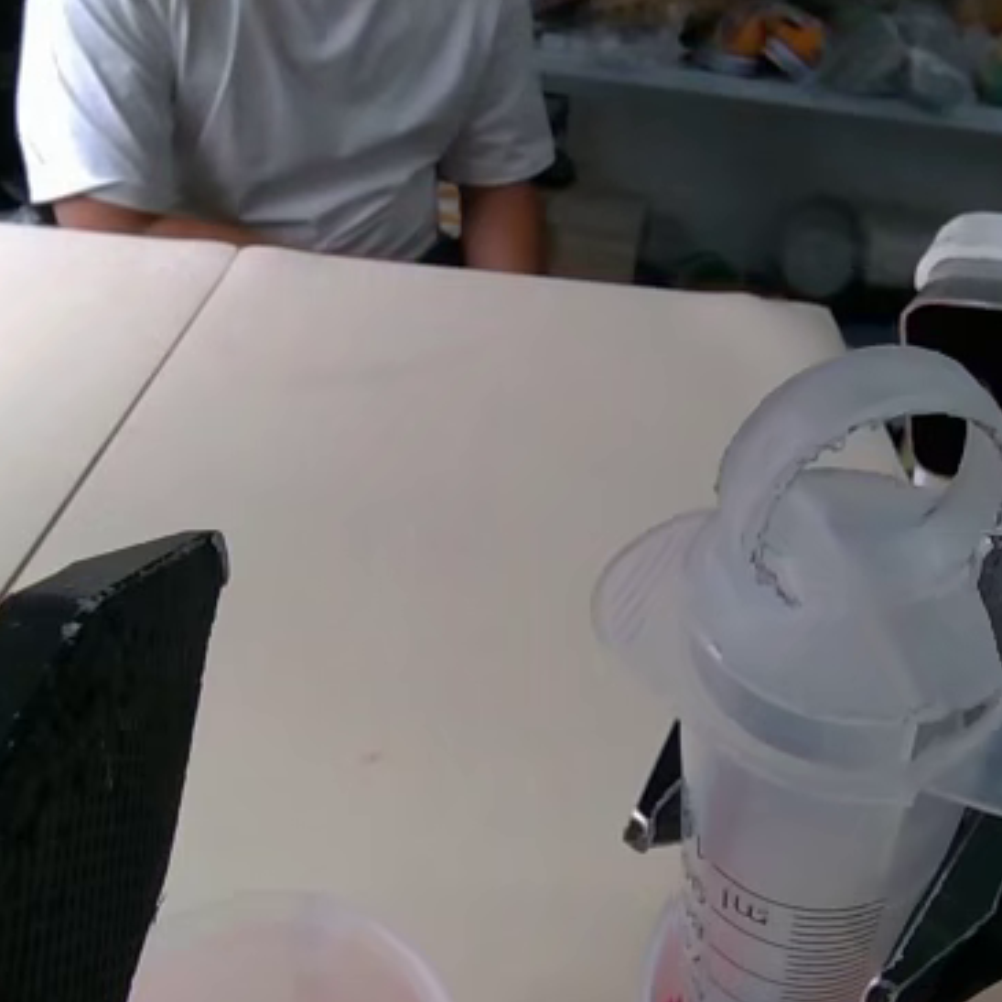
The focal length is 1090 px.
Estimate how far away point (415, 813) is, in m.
0.33
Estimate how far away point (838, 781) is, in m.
0.13
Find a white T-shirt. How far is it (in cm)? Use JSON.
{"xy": [292, 37], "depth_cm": 92.6}
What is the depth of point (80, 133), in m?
0.90
